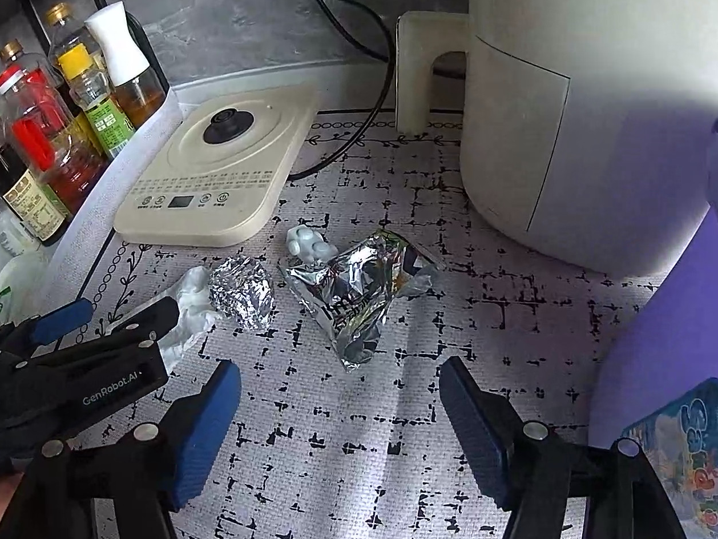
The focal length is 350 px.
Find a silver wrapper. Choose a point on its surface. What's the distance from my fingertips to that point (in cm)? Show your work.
Where the fingertips would meet: pixel (341, 366), depth ≈ 12.9 cm
Silver wrapper: pixel (362, 296), depth ≈ 20.2 cm
Ahead = object depth − fingertip depth = 20.2 − 12.9 = 7.3 cm
Right of the fingertips ≈ 1.3 cm
Down from the fingertips ≈ -2.2 cm
Distance = √(ahead² + right² + down²) = √(7.3² + 1.3² + (-2.2)²) = 7.7 cm
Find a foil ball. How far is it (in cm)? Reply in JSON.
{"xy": [245, 293], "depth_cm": 20.0}
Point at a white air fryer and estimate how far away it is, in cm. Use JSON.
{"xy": [607, 67], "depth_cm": 10.0}
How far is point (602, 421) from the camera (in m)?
0.128
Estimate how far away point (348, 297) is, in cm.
20.3
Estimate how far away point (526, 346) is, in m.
0.190
